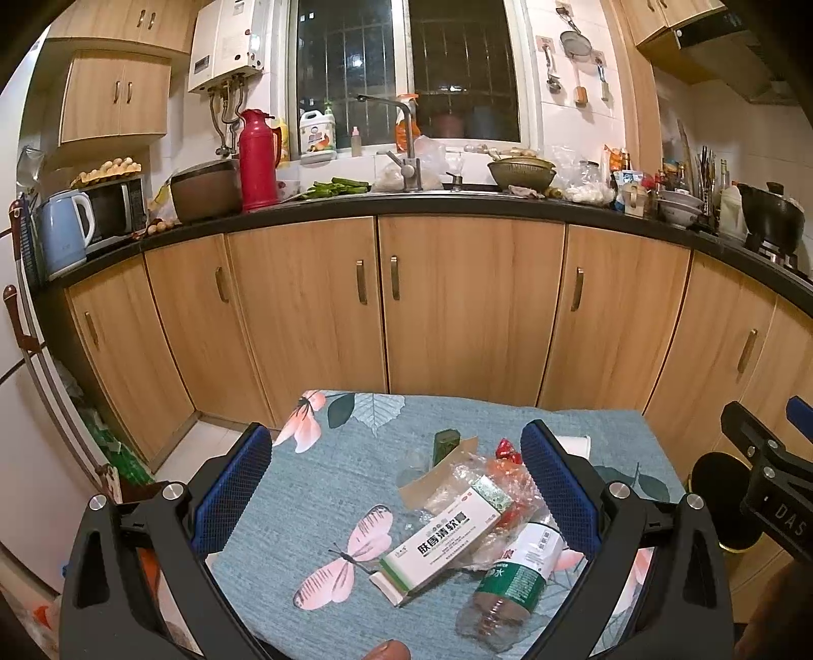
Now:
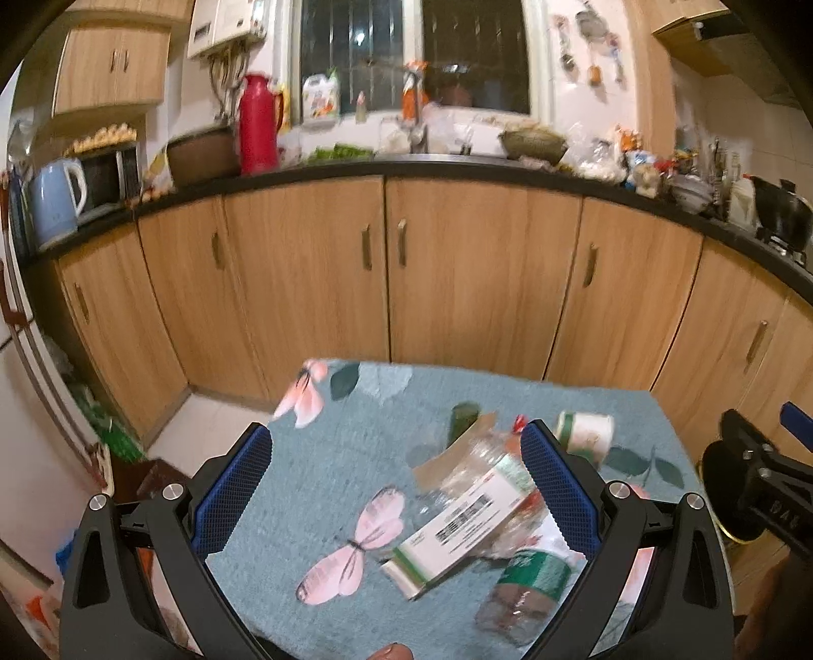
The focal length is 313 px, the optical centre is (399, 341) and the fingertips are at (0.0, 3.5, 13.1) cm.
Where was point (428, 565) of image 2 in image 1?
[411, 575]
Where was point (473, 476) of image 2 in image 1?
[454, 496]
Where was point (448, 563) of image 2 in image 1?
[429, 573]
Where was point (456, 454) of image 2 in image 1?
[438, 476]
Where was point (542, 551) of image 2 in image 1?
[515, 563]
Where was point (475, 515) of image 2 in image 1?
[453, 530]
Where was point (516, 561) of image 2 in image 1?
[491, 572]
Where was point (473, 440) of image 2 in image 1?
[454, 463]
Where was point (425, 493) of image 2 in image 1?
[411, 511]
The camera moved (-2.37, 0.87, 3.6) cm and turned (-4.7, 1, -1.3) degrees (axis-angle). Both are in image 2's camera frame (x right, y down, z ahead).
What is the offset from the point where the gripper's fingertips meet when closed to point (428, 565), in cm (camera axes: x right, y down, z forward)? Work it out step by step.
Match in image 1: (411, 575)
Lens distortion: too large to triangulate
Depth by eye ~ 22.4 cm
Right of the camera ~ 2.6 cm
Down from the camera ~ 19.9 cm
From the fingertips = (right, down, depth) - fingertips = (2.6, 19.9, 22.4) - (0.0, 3.5, 13.1) = (2.6, 16.4, 9.3) cm
Between the fingers? no
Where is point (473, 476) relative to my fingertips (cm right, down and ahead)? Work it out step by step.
Match in image 1: (454, 496)
Lens distortion: large, but it has little effect on this depth
Without the rotation = (454, 496) rotated by (4.7, -1, 1.3) degrees = (443, 466)
Disparity in x = 443 - 473 = -30 px
Pixels from centre = 443 - 399 = 44 px
Depth = (focal length * move right - pixels from centre * move ahead) / disparity = (313 * (-2.37) - 44 * 3.6) / (-30) = (-741.81 - 158.4) / (-30) = -900.21 / (-30) = 30.0 cm
Right of the camera ~ 7.7 cm
Down from the camera ~ 14.2 cm
From the fingertips = (right, down, depth) - fingertips = (7.7, 14.2, 30.0) - (0.0, 3.5, 13.1) = (7.7, 10.7, 16.9) cm
Between the fingers? no
